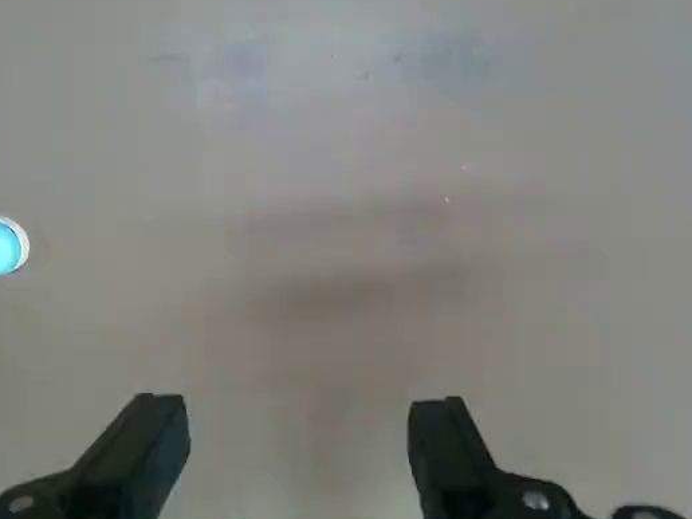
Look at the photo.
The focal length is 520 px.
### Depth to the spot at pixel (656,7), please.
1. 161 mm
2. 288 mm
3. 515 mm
3

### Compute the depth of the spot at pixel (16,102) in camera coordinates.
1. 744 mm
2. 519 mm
2

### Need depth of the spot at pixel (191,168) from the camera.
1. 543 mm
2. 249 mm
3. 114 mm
1

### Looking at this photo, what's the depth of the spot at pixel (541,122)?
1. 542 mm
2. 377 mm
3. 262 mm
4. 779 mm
1

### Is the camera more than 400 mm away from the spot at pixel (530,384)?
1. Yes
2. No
1

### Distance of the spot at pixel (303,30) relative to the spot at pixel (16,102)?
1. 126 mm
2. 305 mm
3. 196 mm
2

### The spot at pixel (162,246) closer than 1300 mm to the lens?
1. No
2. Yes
2

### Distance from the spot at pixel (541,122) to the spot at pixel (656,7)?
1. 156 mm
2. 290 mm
1

